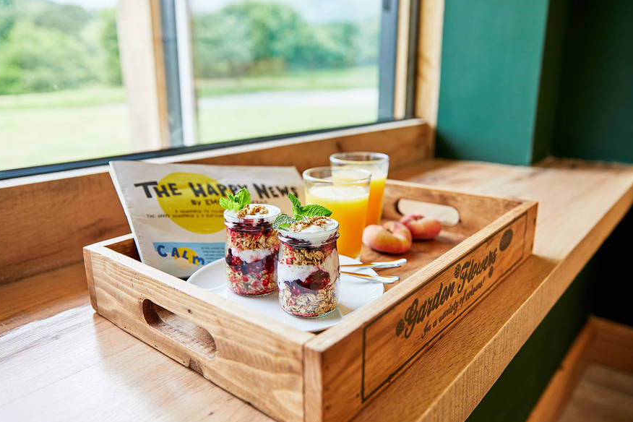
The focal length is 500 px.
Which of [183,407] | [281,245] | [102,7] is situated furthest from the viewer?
[102,7]

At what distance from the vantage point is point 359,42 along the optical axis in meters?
10.9

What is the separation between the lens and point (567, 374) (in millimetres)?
1835

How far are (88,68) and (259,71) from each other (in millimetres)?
9742

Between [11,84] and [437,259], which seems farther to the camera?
[11,84]

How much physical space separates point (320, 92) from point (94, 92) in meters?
9.67

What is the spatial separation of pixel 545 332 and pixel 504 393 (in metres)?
0.34

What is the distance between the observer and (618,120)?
1.76 metres

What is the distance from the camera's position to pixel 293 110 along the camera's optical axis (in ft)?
35.0

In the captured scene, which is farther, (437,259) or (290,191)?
(290,191)

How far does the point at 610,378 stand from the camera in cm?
196

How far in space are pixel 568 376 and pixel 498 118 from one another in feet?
3.16

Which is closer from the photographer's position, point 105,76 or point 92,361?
point 92,361

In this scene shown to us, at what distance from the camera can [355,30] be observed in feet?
35.6

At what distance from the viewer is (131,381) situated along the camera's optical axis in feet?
1.84

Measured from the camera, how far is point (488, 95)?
177 cm

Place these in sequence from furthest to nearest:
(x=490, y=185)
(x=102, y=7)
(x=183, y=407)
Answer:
(x=102, y=7) → (x=490, y=185) → (x=183, y=407)

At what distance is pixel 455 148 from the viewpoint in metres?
1.90

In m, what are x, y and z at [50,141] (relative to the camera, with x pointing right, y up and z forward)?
(-0.83, 0.22, 1.55)

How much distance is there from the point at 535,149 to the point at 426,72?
1.60 ft

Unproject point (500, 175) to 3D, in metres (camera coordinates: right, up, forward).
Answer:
(0.59, 0.12, 1.64)

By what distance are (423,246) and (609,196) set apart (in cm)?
73

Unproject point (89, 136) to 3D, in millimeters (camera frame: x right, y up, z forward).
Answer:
(-1035, 337, 2270)
